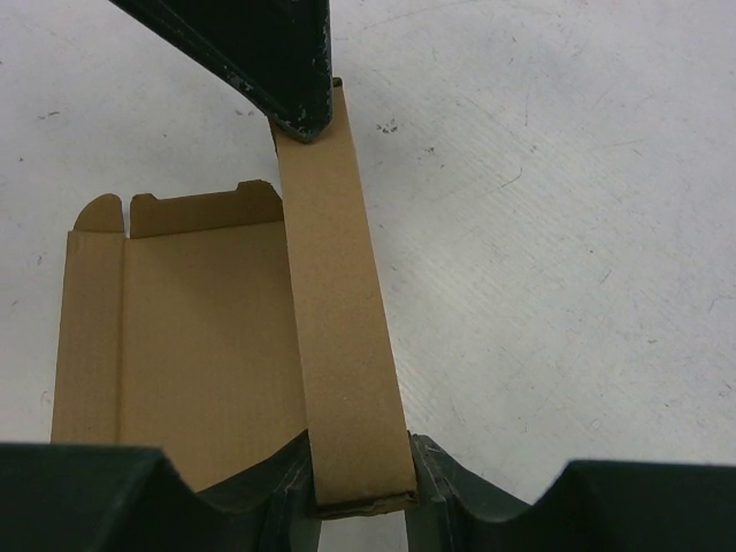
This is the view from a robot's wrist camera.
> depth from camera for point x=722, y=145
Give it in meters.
0.252 m.
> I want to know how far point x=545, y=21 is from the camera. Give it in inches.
11.2 in.
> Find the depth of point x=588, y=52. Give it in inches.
10.8 in.
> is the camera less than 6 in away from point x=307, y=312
Yes.
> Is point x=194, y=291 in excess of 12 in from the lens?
No.
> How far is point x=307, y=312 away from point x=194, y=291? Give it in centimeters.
10.6 cm.
